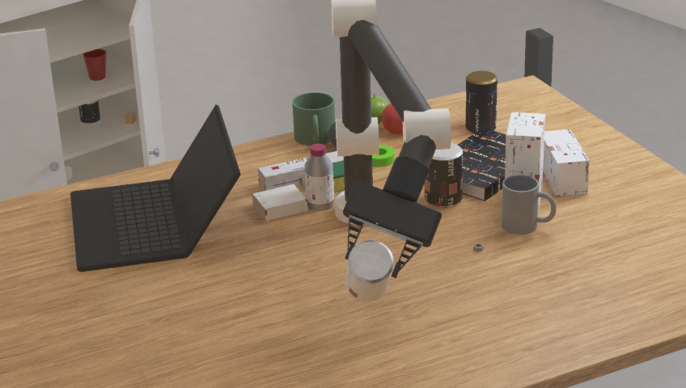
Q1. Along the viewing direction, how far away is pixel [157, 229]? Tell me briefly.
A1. Pixel [157, 229] has a depth from the camera of 2.70 meters.

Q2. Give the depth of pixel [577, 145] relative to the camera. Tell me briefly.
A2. In this image, the depth of pixel [577, 145] is roughly 2.82 meters.

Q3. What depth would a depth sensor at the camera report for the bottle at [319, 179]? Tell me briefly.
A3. The depth of the bottle at [319, 179] is 2.74 meters.

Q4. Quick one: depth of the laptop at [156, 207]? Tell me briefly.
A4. Along the camera's viewing axis, the laptop at [156, 207] is 2.78 meters out.

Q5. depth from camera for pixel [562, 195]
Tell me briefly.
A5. Along the camera's viewing axis, pixel [562, 195] is 2.79 meters out.

